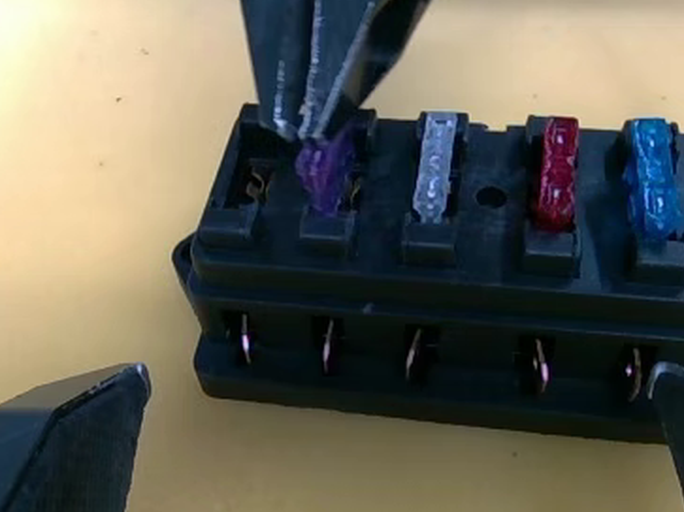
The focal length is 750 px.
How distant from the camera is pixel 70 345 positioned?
0.138m

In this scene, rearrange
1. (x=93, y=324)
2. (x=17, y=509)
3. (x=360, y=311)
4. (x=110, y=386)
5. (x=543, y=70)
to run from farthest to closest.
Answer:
(x=543, y=70) → (x=93, y=324) → (x=360, y=311) → (x=110, y=386) → (x=17, y=509)

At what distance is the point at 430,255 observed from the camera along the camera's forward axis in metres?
0.107

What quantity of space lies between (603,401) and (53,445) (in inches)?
3.22

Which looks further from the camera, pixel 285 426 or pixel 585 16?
pixel 585 16

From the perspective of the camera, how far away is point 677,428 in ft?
0.303

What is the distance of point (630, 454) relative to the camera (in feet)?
0.389

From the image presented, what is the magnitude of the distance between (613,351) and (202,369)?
0.065 meters

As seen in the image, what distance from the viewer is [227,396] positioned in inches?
4.97

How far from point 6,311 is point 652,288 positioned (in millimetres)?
116

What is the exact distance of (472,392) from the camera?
11.7cm

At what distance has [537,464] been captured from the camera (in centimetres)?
11.8

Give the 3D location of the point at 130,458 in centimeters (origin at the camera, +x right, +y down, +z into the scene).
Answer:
(-2.7, 2.6, 9.4)

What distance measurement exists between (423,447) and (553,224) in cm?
4.2

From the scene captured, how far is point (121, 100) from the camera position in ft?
0.592

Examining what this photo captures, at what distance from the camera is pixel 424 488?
0.117 meters

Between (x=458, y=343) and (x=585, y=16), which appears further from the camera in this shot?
(x=585, y=16)

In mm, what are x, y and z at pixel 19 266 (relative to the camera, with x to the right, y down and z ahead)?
(-66, 2, 151)

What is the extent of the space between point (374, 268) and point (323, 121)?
0.023 meters

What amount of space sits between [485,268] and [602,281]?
16 millimetres

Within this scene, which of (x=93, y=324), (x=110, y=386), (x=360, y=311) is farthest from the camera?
(x=93, y=324)

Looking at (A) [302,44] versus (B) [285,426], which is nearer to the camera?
(A) [302,44]

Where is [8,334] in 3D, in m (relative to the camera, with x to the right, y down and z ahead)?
(-0.064, 0.015, 0.140)
